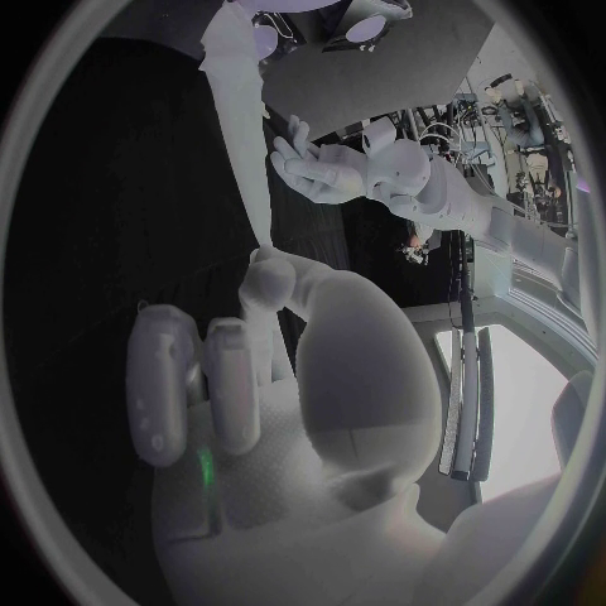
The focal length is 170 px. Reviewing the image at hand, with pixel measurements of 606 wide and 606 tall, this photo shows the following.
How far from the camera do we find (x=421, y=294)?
2.339 meters

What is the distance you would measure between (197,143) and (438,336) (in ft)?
8.422

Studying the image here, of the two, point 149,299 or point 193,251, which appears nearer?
point 149,299

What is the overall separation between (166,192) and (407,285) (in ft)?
9.775

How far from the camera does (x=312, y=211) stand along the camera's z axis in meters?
1.411

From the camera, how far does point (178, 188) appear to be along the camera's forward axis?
1.335ft

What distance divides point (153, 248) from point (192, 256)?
0.428 ft

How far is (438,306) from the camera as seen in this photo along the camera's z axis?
218.5 centimetres

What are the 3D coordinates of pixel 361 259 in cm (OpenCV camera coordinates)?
(104.8, -57.2, 265.6)

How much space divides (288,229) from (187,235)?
2.248 feet

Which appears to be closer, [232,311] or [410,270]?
[232,311]

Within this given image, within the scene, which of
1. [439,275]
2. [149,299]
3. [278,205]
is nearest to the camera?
[149,299]

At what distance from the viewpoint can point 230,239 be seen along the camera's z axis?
613 mm

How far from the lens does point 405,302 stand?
252.1 centimetres

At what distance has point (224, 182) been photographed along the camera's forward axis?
0.575 meters

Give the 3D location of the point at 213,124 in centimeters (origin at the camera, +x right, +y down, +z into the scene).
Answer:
(-34.8, -59.0, 50.0)

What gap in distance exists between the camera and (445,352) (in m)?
1.438

